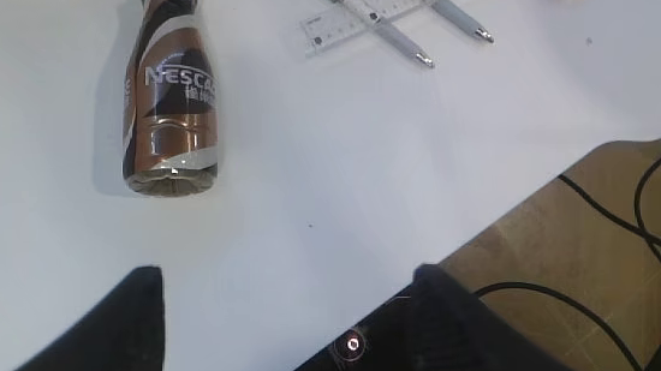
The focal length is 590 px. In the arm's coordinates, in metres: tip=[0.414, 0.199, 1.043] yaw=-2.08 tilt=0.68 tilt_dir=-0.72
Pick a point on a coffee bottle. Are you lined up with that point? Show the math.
Coffee bottle: at (171, 118)
Spot straight below the gripper: (209, 323)
Offset right in the picture ≈ -0.031 m
Offset up in the picture ≈ 0.115 m
Picture right, in the arm's axes = (cos(yaw), sin(yaw)) = (cos(-2.08), sin(-2.08)) = (-0.487, -0.873)
Picture up, in the arm's axes = (-sin(yaw), cos(yaw)) = (0.873, -0.487)
Move = offset right × picture right + offset up × picture up = -0.031 × (-0.487, -0.873) + 0.115 × (0.873, -0.487) = (0.115, -0.029) m
Goal = tip + move = (0.414, 0.199) + (0.115, -0.029) = (0.529, 0.170) m
Distance to move = √(0.115² + (-0.029)²) = 0.119 m
Lined up (within 0.02 m)? 0.119 ≥ 0.02, so no
